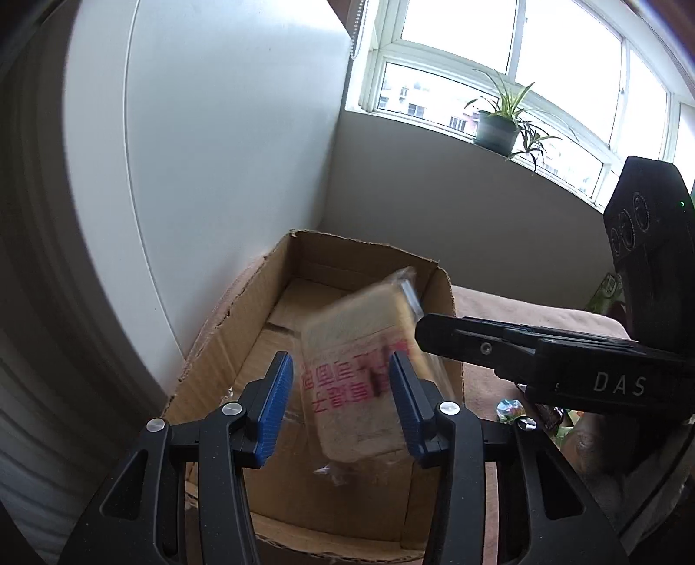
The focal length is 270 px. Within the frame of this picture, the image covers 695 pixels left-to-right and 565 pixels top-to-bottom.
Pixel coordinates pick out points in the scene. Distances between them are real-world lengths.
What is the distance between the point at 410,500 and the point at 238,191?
297 millimetres

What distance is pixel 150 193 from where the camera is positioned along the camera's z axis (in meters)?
0.116

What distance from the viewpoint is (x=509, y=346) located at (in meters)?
0.085

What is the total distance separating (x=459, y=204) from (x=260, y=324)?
0.642 metres

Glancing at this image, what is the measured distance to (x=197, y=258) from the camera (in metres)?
0.190

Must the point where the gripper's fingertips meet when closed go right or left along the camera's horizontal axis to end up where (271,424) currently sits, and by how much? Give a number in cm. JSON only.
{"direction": "left", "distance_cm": 2.3}

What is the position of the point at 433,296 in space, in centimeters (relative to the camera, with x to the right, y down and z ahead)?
(9.4, 0.7, 26.4)

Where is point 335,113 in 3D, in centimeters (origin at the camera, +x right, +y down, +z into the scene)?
(-1.6, -42.1, 54.3)

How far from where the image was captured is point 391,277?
0.284m

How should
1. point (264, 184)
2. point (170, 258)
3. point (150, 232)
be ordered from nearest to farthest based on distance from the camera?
point (150, 232) → point (170, 258) → point (264, 184)

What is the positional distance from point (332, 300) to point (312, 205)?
352 mm

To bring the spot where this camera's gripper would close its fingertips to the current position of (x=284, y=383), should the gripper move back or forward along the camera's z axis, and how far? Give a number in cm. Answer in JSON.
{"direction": "back", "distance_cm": 3.2}

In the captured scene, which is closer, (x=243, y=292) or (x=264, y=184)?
(x=243, y=292)

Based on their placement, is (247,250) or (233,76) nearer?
(233,76)

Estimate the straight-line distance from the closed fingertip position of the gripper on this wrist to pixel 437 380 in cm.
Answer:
5.3

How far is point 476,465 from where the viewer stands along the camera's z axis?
1.97 inches

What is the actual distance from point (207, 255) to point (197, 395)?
0.381 ft

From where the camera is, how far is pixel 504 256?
0.725 meters

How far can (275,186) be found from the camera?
0.325 metres

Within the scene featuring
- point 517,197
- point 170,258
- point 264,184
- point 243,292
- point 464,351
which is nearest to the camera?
point 464,351

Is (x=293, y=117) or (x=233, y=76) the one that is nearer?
(x=233, y=76)

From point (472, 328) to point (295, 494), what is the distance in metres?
0.154

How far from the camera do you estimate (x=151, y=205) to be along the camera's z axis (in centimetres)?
12.1

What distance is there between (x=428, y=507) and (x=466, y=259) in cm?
75.2

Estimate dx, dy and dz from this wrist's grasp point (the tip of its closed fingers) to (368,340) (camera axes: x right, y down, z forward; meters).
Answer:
(0.014, -0.008, 0.007)

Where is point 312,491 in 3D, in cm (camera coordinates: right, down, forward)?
(-2.1, 13.7, 14.3)

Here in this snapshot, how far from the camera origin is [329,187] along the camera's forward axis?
0.700 meters
